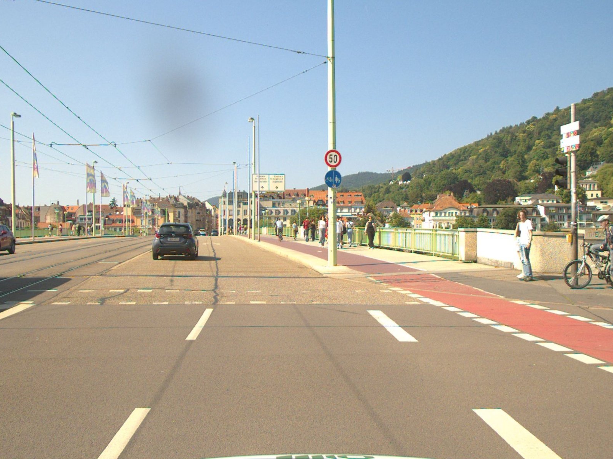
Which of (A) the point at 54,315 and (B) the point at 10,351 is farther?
(A) the point at 54,315

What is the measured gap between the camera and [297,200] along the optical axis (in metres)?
60.1

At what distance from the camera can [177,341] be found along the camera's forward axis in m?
7.86

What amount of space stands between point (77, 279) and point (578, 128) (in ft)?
42.4

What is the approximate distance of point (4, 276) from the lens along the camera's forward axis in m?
16.0

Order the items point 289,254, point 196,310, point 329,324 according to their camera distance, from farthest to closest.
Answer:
point 289,254
point 196,310
point 329,324

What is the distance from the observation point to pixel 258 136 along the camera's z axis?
167ft

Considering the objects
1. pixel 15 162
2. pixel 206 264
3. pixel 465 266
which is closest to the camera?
pixel 465 266

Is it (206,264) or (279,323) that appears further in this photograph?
(206,264)

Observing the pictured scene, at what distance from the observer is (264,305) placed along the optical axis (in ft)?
37.5

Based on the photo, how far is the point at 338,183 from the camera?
20783mm

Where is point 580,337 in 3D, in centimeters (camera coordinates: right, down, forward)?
(385, 144, 879)

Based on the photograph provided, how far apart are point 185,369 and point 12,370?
1714mm

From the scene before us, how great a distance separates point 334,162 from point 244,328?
1248 centimetres

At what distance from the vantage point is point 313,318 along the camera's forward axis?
9920 mm

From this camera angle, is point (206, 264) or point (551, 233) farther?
point (206, 264)

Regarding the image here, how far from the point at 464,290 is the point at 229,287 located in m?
5.41

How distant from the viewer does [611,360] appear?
7.33 m

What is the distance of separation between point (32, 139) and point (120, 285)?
50.9 m

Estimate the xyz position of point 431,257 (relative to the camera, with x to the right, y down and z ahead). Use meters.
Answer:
(4.53, 0.96, 22.57)

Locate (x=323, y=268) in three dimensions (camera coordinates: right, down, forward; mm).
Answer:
(539, 1192, 19791)

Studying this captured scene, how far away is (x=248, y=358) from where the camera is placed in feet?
23.2

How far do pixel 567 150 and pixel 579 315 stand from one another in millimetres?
6257
